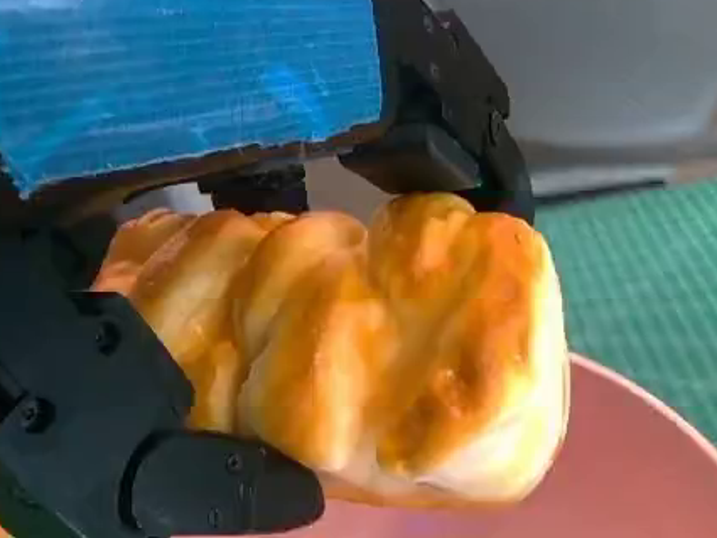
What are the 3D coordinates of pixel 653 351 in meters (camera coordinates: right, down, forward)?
(0.158, 0.044, 0.349)

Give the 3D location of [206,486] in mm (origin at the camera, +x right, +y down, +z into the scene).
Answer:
(-21, 30, 92)

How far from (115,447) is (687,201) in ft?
1.46

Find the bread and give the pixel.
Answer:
(380,344)

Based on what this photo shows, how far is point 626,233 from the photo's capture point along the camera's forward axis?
42.8 cm

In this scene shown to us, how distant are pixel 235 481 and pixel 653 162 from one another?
989 millimetres

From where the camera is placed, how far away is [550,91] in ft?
3.06

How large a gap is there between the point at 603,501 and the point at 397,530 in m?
0.08

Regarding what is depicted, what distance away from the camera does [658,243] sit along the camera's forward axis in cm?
41.4

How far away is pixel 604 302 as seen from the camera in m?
0.39

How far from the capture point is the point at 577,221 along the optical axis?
45.0cm

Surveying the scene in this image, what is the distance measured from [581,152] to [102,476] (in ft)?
3.27

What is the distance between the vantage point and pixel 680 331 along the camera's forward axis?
1.166 ft

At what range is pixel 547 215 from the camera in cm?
46.4

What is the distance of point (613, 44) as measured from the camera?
33.73 inches
